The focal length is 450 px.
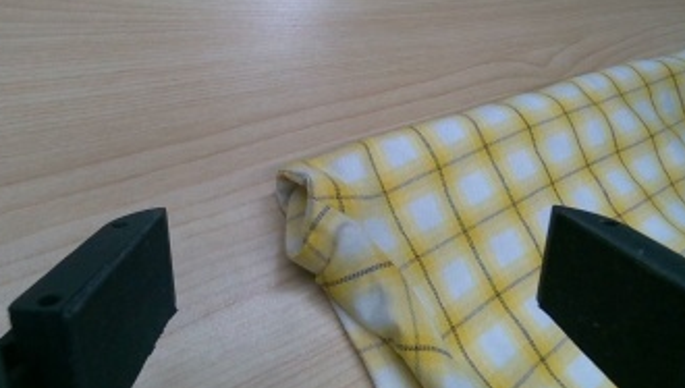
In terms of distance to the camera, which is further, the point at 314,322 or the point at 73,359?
the point at 314,322

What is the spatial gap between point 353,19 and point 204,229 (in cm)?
16.4

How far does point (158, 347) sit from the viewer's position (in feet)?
0.475

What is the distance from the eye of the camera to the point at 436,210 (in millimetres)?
195

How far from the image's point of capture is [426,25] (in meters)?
0.290

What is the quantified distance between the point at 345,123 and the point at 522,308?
11.5cm

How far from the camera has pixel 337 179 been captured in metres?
0.172

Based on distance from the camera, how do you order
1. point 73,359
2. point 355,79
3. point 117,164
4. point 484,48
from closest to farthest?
1. point 73,359
2. point 117,164
3. point 355,79
4. point 484,48

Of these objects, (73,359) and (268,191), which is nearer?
(73,359)

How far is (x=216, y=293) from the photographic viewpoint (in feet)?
0.526

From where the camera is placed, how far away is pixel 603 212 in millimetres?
232

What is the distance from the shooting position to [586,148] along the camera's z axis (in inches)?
9.60

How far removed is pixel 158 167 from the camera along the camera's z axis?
179 millimetres

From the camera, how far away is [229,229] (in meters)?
0.175

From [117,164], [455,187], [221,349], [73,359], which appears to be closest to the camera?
[73,359]

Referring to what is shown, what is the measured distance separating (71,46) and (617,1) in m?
0.418

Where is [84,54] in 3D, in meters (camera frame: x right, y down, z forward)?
(-0.116, -0.063, 0.195)

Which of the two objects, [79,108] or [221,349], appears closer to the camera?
[221,349]

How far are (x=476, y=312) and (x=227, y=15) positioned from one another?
0.625 ft

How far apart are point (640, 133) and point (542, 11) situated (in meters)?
0.132

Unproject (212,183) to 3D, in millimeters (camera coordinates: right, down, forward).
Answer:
(-54, -4, 183)

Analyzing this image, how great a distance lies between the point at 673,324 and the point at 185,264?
14.1 cm

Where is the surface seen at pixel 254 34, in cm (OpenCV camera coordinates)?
(-4.7, -8.4, 23.6)
